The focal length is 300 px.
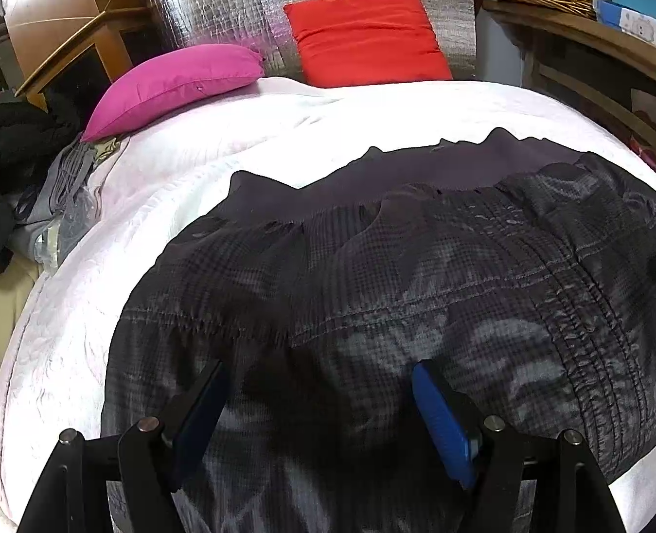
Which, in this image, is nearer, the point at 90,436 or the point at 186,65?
the point at 90,436

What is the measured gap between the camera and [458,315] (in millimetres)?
131

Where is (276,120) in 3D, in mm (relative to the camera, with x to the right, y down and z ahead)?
(-90, -267, 492)

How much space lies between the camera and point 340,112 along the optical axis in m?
0.503

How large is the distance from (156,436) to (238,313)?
0.323ft

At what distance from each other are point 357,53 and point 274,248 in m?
0.717

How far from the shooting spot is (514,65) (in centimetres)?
78.0

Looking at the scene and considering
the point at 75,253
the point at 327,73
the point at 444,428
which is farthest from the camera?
the point at 327,73

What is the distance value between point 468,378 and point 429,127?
410 millimetres

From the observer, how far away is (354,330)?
140 millimetres

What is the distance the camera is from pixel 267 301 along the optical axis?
0.547 feet

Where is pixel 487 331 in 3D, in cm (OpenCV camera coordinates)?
(7.2, 2.9, 11.9)

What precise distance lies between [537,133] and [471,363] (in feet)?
1.542

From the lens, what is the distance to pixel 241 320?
6.08 inches

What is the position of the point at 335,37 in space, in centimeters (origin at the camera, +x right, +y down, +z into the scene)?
(2.7, -63.7, 64.7)

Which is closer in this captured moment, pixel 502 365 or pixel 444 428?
pixel 444 428

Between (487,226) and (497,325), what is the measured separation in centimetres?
7.7

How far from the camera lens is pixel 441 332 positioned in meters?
0.129

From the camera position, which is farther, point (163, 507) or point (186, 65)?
point (186, 65)

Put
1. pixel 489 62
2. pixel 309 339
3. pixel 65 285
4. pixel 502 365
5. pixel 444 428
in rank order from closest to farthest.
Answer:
1. pixel 444 428
2. pixel 502 365
3. pixel 309 339
4. pixel 65 285
5. pixel 489 62

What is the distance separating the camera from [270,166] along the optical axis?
1.339 feet

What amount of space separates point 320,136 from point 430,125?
17.5 cm

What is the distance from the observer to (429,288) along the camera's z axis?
5.66 inches
